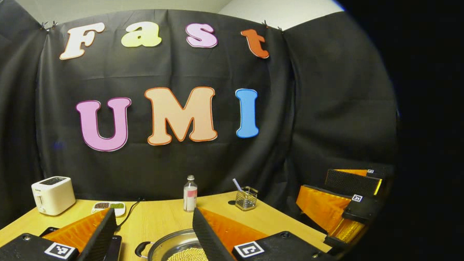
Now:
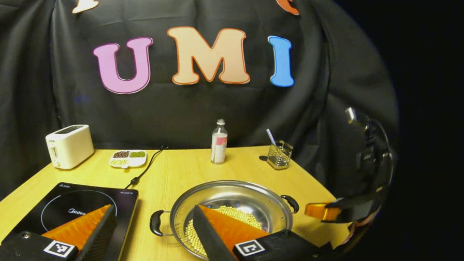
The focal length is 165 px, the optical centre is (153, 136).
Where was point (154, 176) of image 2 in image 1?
[133, 224]
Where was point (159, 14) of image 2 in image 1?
[138, 72]
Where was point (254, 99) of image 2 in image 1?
[221, 152]
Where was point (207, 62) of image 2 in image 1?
[179, 123]
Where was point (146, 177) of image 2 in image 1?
[127, 224]
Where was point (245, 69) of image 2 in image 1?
[213, 127]
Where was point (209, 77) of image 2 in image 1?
[181, 137]
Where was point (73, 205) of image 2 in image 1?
hidden
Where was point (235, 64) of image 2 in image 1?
[204, 123]
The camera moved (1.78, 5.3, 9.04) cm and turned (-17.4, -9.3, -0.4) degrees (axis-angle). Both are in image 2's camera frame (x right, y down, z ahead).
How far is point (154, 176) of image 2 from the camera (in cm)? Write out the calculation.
In image 1: (133, 224)
Lens distortion: too large to triangulate
Estimated depth ≈ 57.1 cm
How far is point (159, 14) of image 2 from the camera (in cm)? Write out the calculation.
In image 1: (138, 72)
Lens distortion: too large to triangulate
Estimated depth ≈ 56.3 cm
